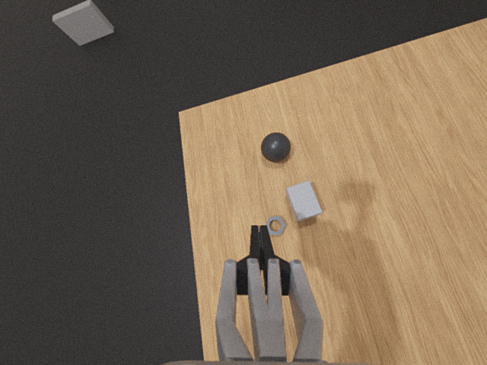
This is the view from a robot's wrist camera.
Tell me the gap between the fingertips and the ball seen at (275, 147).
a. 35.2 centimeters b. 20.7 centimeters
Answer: b
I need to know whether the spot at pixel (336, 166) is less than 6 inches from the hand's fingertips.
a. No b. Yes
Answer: a
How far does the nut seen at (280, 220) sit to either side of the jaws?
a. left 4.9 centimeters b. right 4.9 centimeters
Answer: b
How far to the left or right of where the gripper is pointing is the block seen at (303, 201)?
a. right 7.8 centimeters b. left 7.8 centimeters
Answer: a
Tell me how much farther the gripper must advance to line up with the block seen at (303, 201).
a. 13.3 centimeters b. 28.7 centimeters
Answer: a
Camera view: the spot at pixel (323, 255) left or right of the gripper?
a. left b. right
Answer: b
